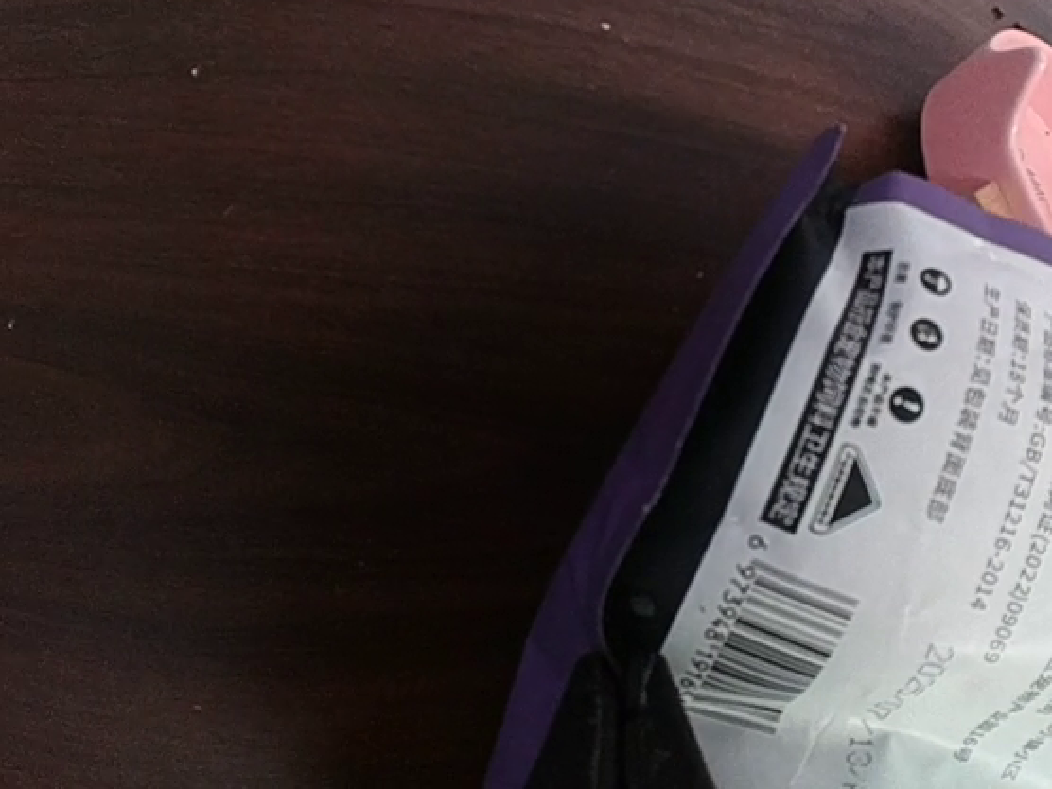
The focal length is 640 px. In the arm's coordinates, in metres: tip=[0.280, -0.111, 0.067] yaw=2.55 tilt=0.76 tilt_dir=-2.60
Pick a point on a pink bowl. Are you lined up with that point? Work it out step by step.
Pink bowl: pixel (1003, 103)
Spot straight below the gripper: (530, 623)
Error right in the image ≈ 0.135 m
Error up in the image ≈ 0.152 m
Image right, in the arm's axes = (cos(yaw), sin(yaw)) = (cos(2.55), sin(2.55)) = (-0.830, 0.558)
Image up, in the arm's axes = (-sin(yaw), cos(yaw)) = (-0.558, -0.830)
Move = error right × image right + error up × image up = 0.135 × (-0.830, 0.558) + 0.152 × (-0.558, -0.830) = (-0.197, -0.051) m
New position = tip + move = (0.280, -0.111) + (-0.197, -0.051) = (0.083, -0.162) m
Distance to move = √((-0.197)² + (-0.051)²) = 0.203 m
Lined up (within 0.02 m)? 0.203 ≥ 0.02, so no
